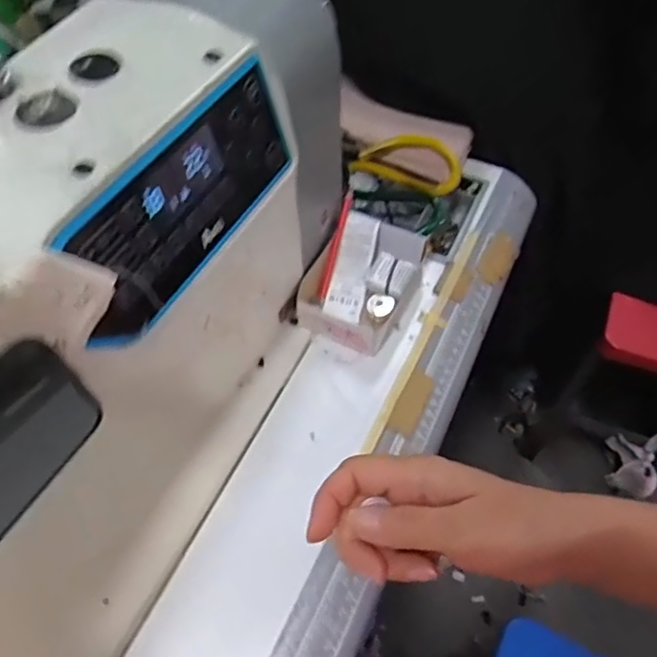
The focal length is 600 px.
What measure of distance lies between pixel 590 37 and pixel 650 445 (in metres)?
0.629

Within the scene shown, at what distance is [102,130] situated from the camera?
0.860 ft

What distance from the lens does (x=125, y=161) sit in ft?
0.829

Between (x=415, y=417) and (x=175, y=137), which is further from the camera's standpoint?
(x=415, y=417)

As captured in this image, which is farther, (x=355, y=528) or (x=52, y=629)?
(x=52, y=629)

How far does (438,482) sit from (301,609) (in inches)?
5.29

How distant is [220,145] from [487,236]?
295 millimetres

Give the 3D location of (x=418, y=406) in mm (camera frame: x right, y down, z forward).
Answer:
(66, 58, 440)

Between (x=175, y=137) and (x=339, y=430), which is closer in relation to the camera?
(x=175, y=137)

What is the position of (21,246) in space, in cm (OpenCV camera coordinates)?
(-11.6, -3.1, 22.5)

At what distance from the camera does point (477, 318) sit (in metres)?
0.488

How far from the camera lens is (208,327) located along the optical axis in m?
0.356

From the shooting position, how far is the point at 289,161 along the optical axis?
35.3 cm

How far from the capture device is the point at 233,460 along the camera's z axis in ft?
1.360

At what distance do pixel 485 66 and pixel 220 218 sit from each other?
895 millimetres

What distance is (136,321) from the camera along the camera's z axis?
0.278 meters

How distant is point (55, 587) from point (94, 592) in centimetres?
2.3

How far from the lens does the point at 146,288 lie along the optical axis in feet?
0.913

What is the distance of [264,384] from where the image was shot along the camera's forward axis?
44.6 centimetres

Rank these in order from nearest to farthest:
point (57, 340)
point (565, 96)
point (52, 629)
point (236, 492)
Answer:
1. point (57, 340)
2. point (52, 629)
3. point (236, 492)
4. point (565, 96)

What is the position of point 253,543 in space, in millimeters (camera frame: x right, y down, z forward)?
(-49, 142, 393)

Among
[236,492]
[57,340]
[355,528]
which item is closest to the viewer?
[57,340]

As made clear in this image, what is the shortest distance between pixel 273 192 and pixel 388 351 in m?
0.167
